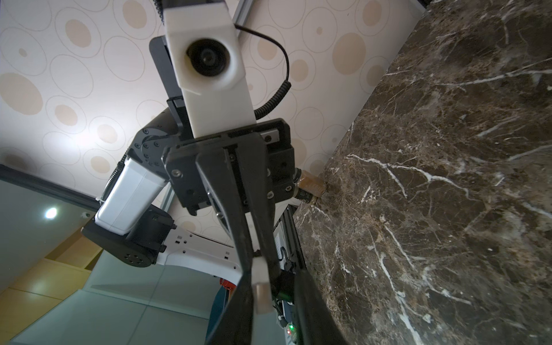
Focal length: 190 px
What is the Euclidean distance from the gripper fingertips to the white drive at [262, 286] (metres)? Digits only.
0.011

